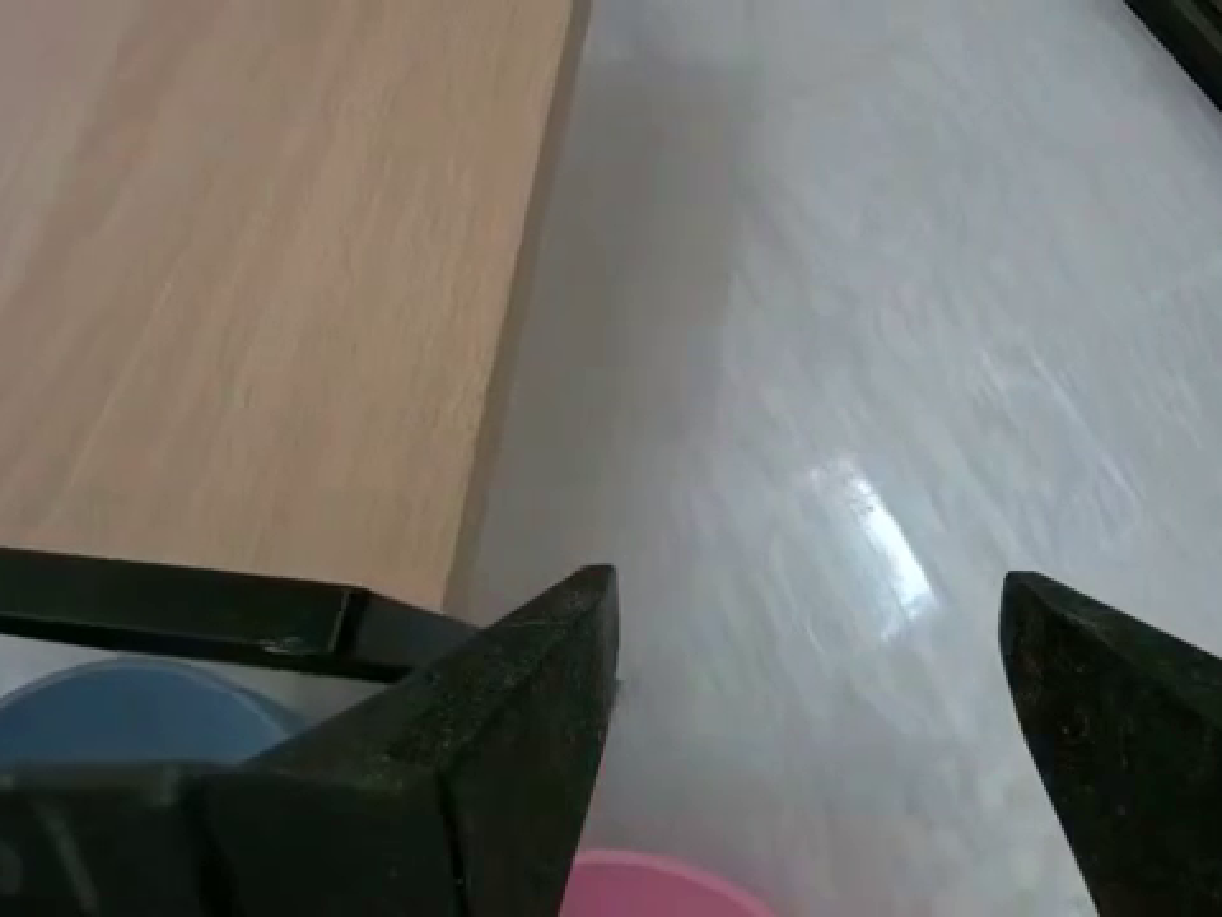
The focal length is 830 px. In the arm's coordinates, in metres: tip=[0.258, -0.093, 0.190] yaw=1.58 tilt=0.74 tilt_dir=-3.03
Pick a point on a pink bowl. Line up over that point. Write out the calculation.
Pink bowl: at (617, 874)
Spot straight below the gripper: (821, 716)
Offset right in the picture ≈ -0.056 m
Offset up in the picture ≈ -0.044 m
Picture right, in the arm's axes = (cos(yaw), sin(yaw)) = (cos(1.58), sin(1.58)) = (-0.009, 1.000)
Picture up, in the arm's axes = (-sin(yaw), cos(yaw)) = (-1.000, -0.009)
Move = offset right * picture right + offset up * picture up = -0.056 * (-0.009, 1.000) + (-0.044) * (-1.000, -0.009) = (0.045, -0.056) m
Goal = tip + move = (0.258, -0.093) + (0.045, -0.056) = (0.303, -0.149) m
Distance to move = sqrt(0.045^2 + (-0.056)^2) = 0.072 m
Lined up before moving (within 0.02 m)? 0.072 >= 0.02, so no
